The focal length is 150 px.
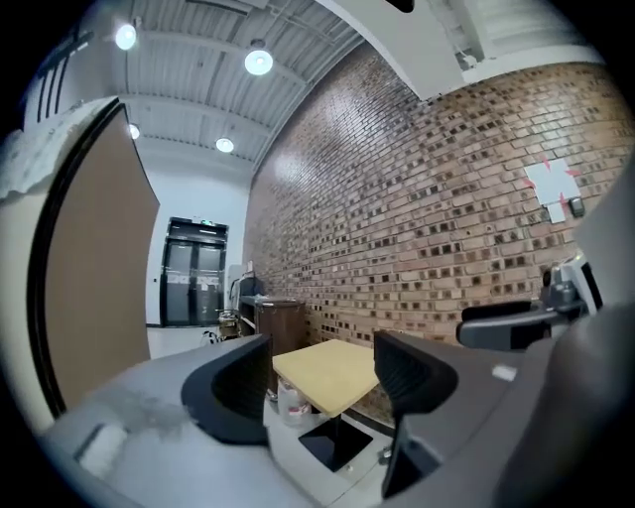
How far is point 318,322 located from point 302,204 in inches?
54.64

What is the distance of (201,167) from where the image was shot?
365.8 cm

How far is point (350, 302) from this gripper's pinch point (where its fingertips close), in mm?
1052

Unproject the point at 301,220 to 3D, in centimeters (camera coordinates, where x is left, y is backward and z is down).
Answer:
(25.6, -178.7, -45.3)

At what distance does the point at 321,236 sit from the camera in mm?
1453

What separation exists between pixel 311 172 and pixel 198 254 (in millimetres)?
4086

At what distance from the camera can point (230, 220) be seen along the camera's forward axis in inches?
167.12

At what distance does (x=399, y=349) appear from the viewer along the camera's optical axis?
64 millimetres

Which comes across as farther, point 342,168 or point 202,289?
point 202,289

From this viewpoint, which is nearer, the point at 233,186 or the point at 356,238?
the point at 356,238

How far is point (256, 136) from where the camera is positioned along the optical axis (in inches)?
147.09

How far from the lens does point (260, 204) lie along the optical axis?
3.356 m

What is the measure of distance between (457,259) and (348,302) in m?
0.778

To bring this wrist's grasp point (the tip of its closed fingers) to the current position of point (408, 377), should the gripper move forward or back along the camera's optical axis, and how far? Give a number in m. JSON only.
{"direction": "back", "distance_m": 0.057}

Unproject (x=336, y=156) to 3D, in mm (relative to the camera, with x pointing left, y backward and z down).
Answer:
(-157, -1425, -1092)

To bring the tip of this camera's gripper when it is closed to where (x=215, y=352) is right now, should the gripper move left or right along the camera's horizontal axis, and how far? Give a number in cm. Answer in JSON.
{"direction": "left", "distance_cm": 5.6}

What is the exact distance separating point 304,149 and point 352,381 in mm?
2749

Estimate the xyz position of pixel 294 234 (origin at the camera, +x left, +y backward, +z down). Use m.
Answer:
(0.356, -1.876, -0.296)

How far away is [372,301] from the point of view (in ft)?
3.176

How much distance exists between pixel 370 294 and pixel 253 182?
17.490 feet

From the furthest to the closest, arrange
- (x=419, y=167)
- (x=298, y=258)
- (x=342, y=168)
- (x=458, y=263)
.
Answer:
(x=298, y=258) → (x=342, y=168) → (x=419, y=167) → (x=458, y=263)

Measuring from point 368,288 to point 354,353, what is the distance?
1.506 ft

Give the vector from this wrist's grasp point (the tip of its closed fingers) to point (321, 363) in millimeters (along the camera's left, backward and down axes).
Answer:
(9, -662, 567)

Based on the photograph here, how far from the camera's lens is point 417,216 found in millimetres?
799

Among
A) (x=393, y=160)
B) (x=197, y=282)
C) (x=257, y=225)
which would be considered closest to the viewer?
(x=393, y=160)

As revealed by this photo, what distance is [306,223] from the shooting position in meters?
1.695

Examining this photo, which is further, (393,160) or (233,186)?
(233,186)
